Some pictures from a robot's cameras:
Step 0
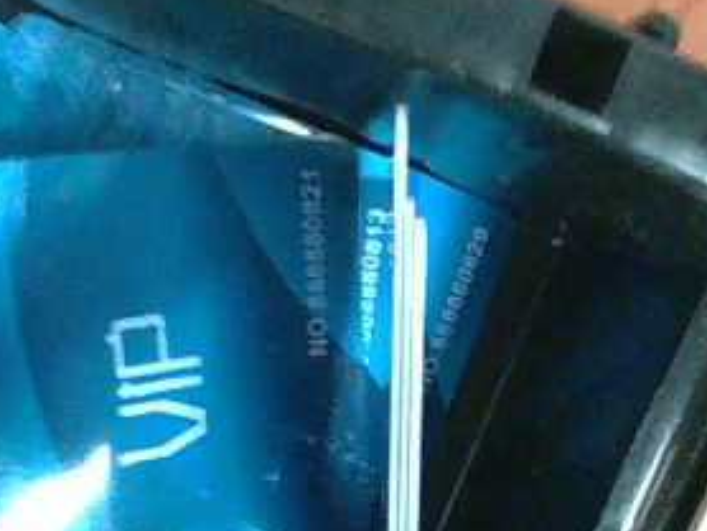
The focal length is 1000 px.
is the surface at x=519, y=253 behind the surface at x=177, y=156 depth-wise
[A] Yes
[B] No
[A] Yes
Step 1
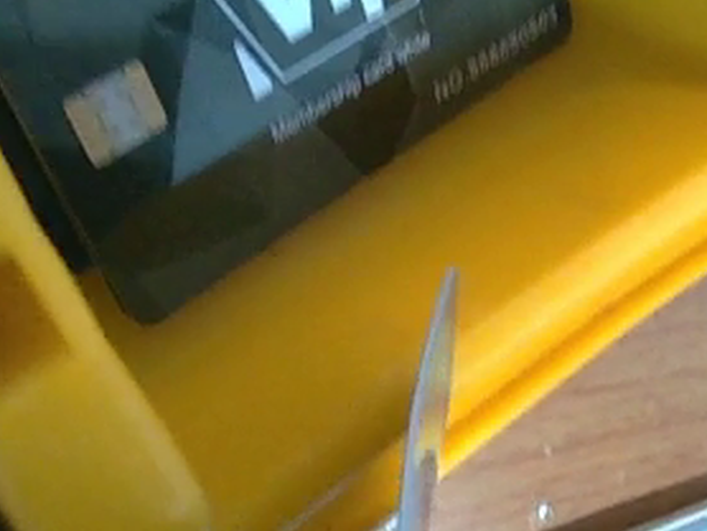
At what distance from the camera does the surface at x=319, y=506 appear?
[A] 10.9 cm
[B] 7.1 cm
[A] 10.9 cm
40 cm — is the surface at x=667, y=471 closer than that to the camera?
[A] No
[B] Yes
[B] Yes
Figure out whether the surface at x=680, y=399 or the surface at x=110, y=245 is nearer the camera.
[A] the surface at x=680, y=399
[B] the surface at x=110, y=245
[B] the surface at x=110, y=245
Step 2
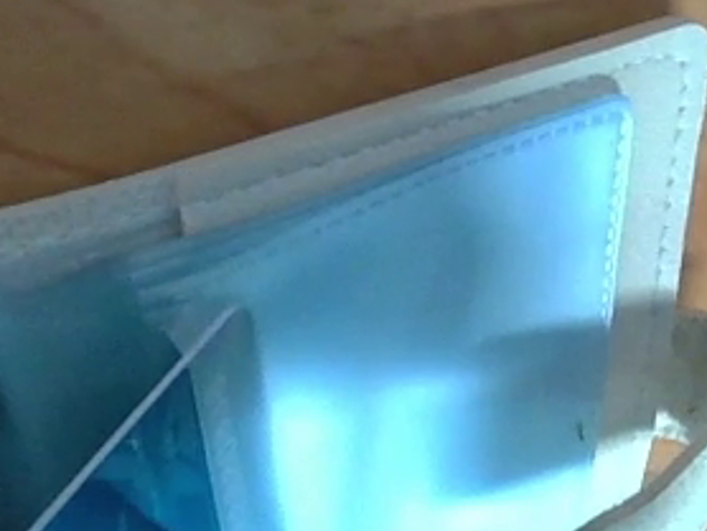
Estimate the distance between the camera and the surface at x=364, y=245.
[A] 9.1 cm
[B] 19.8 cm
[A] 9.1 cm
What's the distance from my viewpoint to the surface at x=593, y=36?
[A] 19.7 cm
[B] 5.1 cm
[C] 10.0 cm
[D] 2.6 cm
[C] 10.0 cm
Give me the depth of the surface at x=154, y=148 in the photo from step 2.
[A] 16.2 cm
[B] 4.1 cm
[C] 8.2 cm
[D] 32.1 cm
[C] 8.2 cm
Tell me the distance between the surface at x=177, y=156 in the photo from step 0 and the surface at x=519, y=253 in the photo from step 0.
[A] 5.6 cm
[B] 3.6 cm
[A] 5.6 cm
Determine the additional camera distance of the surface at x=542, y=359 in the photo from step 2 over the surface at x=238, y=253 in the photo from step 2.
2.8 cm
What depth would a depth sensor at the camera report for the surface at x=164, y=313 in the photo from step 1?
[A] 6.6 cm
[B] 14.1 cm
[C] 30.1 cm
[B] 14.1 cm
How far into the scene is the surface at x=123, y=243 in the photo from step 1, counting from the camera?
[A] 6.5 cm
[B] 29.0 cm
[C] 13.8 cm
[C] 13.8 cm
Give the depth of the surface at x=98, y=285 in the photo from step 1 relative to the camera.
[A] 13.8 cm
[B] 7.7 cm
[A] 13.8 cm
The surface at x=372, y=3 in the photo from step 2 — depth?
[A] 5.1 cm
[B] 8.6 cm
[B] 8.6 cm
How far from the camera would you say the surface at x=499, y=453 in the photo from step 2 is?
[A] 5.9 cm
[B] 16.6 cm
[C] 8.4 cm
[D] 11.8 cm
[D] 11.8 cm
